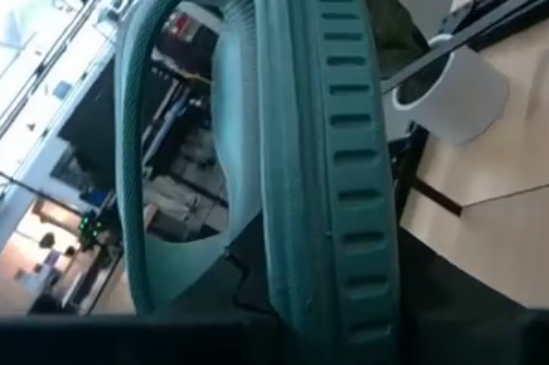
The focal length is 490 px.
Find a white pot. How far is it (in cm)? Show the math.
Pixel: (455, 111)
Edge pixels: (421, 126), (488, 64)
Size in the image = √((488 − 421)² + (126 − 64)²) = 91 px
Real size ≈ 9.1 cm
Depth = focal length × real size ÷ size in the image = 490 × 9.1 ÷ 91 = 49.0 cm
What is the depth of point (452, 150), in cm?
52.7
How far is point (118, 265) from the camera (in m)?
2.850
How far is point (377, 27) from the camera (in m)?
0.445
